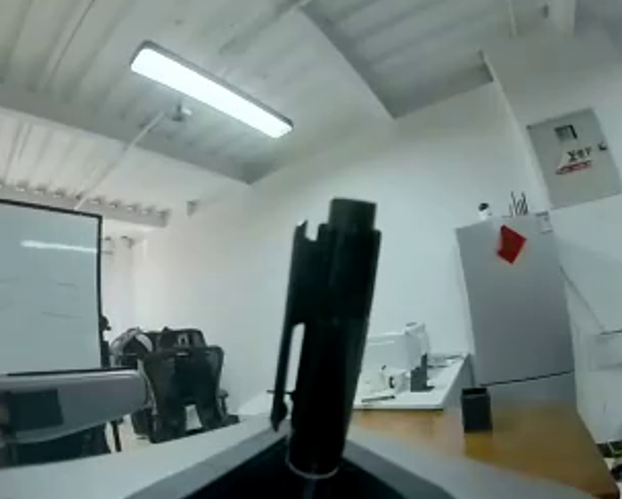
Tell me if the surface at x=185, y=395 is nearer to the camera than 0.8 m. no
Judge whether the surface at x=146, y=181 lies more than 2.1 m away from the camera. yes
Now find how far the surface at x=185, y=395 is from the surface at x=146, y=181. About 2.55 m apart.
What's the depth of the surface at x=226, y=235 in this frame? I'd say 3.48 m.
What's the depth to the surface at x=259, y=87? The camera is 2.19 m from the surface at x=259, y=87.
Is the distance from the camera to the surface at x=477, y=356 smaller than the distance from the camera to the surface at x=204, y=220? yes
Distance from the surface at x=226, y=235 to the surface at x=261, y=323? ~1.12 m
Please report the distance between the lens and the surface at x=261, y=323. Its depth is about 3.03 m.
